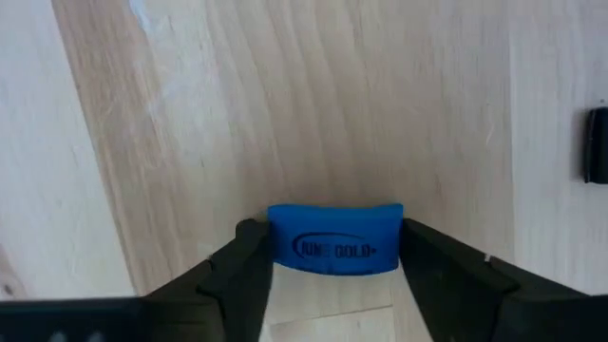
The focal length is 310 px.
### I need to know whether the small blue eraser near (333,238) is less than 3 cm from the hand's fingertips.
yes

